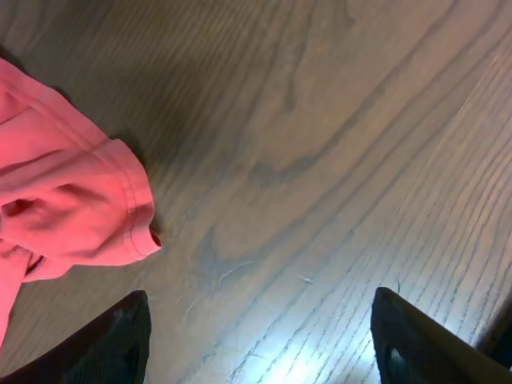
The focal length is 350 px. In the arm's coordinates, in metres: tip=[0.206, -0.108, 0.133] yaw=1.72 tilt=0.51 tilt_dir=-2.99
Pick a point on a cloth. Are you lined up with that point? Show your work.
Cloth: pixel (37, 196)
Spot straight below the gripper: (260, 258)
Offset right in the image: about -0.144 m
Offset up in the image: about 0.041 m
Image right, in the arm's axes = (cos(yaw), sin(yaw)) = (cos(1.72), sin(1.72)) = (-0.149, 0.989)
Image up, in the arm's axes = (-sin(yaw), cos(yaw)) = (-0.989, -0.149)
Move = offset right * image right + offset up * image up = -0.144 * (-0.149, 0.989) + 0.041 * (-0.989, -0.149) = (-0.019, -0.149) m
Goal = tip + move = (0.206, -0.108) + (-0.019, -0.149) = (0.187, -0.257) m
Distance to move = sqrt((-0.019)^2 + (-0.149)^2) = 0.150 m
Lined up (within 0.02 m)? 0.150 >= 0.02, so no
